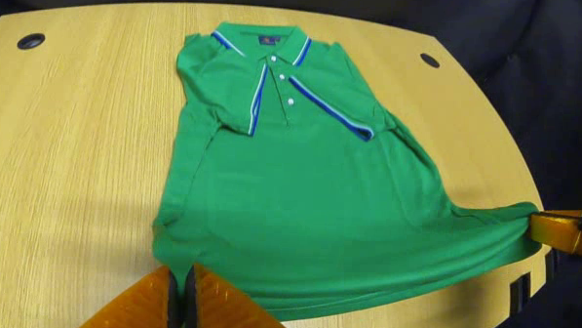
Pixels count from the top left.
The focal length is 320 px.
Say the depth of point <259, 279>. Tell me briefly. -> About 10 inches from the camera.
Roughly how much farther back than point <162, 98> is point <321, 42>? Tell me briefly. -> 7 inches farther.
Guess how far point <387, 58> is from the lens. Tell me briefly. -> I'd estimate 23 inches.
